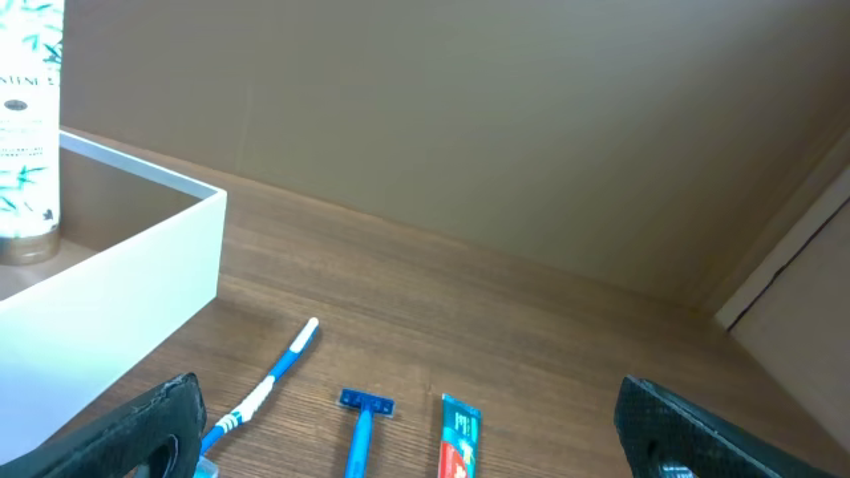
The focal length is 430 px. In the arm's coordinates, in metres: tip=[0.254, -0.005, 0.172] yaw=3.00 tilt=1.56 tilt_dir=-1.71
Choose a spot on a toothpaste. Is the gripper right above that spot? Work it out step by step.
Toothpaste: pixel (461, 417)
Going straight down, the gripper lands: below the image
Offset right in the image ≈ 0.085 m
Offset up in the image ≈ 0.167 m
Image right, in the arm's axes = (cos(yaw), sin(yaw)) = (cos(3.00), sin(3.00)) = (-0.990, 0.141)
Image up, in the arm's axes = (-sin(yaw), cos(yaw)) = (-0.141, -0.990)
Move = offset right × image right + offset up × image up = 0.085 × (-0.990, 0.141) + 0.167 × (-0.141, -0.990) = (-0.108, -0.153) m
Goal = tip + move = (0.254, -0.005) + (-0.108, -0.153) = (0.146, -0.158) m
Length of the move = √((-0.108)² + (-0.153)²) = 0.187 m
Lined up (within 0.02 m)? 0.187 ≥ 0.02, so no
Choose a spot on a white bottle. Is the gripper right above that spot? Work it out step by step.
White bottle: pixel (33, 225)
Going straight down, the gripper lands: below the image
Offset right in the image ≈ -0.269 m
Offset up in the image ≈ 0.228 m
Image right, in the arm's axes = (cos(yaw), sin(yaw)) = (cos(3.00), sin(3.00)) = (-0.990, 0.141)
Image up, in the arm's axes = (-sin(yaw), cos(yaw)) = (-0.141, -0.990)
Move = offset right × image right + offset up × image up = -0.269 × (-0.990, 0.141) + 0.228 × (-0.141, -0.990) = (0.234, -0.264) m
Goal = tip + move = (0.254, -0.005) + (0.234, -0.264) = (0.488, -0.269) m
Length of the move = √(0.234² + (-0.264)²) = 0.353 m
Lined up (within 0.02 m)? 0.353 ≥ 0.02, so no
